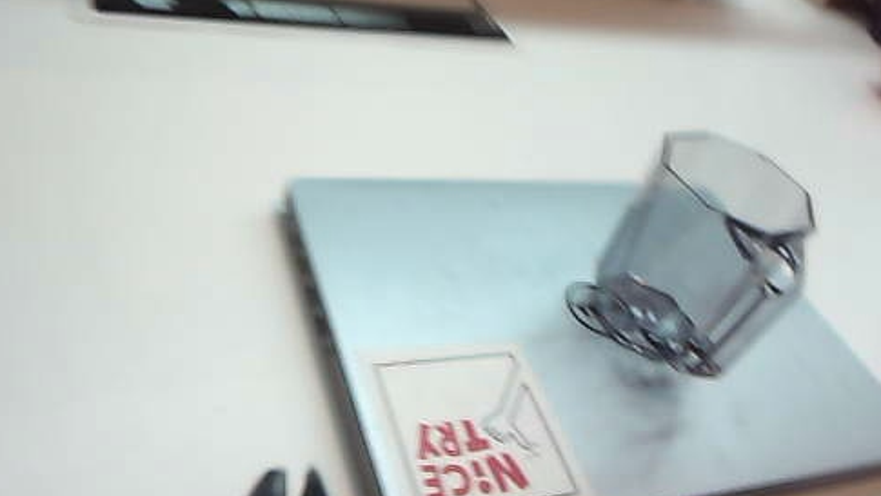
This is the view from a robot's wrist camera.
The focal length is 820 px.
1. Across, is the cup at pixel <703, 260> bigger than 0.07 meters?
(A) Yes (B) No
(A) Yes
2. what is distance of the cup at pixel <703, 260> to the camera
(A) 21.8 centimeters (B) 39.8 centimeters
(B) 39.8 centimeters
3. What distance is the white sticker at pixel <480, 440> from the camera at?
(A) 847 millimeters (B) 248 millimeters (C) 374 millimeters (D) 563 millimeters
(C) 374 millimeters
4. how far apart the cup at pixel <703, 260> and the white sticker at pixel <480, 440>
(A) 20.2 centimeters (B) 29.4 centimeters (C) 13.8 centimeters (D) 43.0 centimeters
(C) 13.8 centimeters
